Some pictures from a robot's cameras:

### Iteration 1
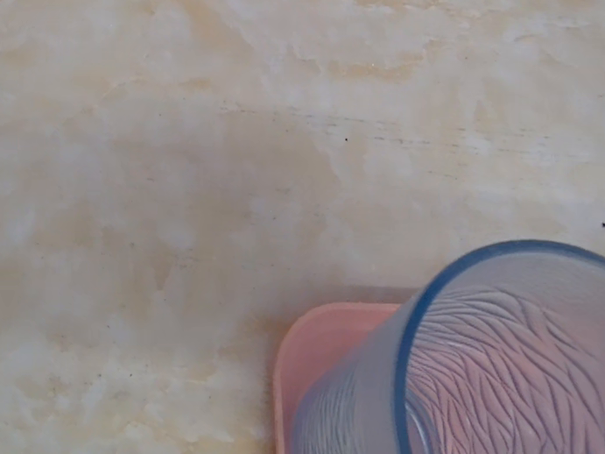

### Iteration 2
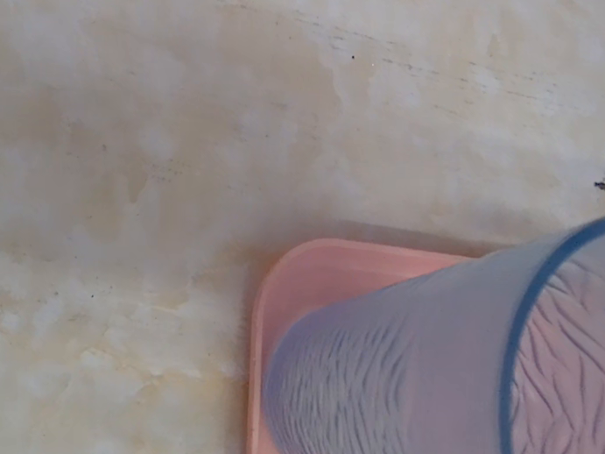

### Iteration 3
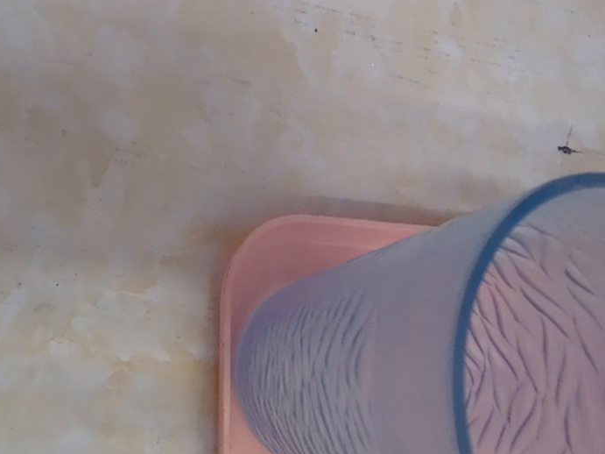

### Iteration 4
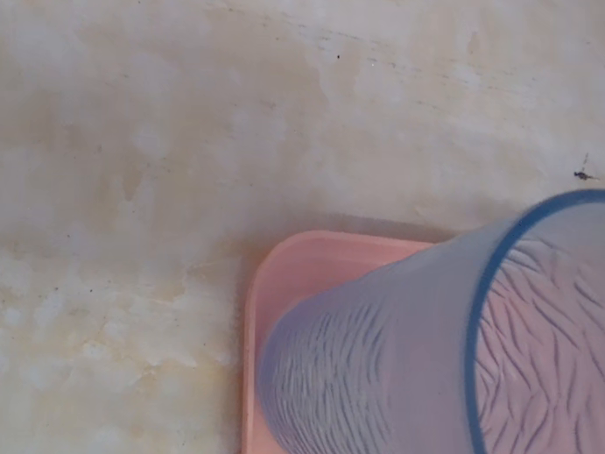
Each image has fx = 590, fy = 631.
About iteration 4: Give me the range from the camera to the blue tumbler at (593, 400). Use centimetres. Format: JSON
{"value_cm": 19.5}
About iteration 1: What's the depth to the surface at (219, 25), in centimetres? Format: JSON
{"value_cm": 33.7}
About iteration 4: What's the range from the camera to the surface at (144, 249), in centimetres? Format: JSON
{"value_cm": 24.0}
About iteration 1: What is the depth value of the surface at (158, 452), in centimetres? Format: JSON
{"value_cm": 25.4}
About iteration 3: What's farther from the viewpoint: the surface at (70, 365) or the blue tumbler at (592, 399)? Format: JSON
{"value": "surface at (70, 365)"}
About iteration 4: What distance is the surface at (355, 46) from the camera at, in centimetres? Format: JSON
{"value_cm": 30.5}
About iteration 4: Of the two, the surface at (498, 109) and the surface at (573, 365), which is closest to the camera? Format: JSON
{"value": "surface at (573, 365)"}
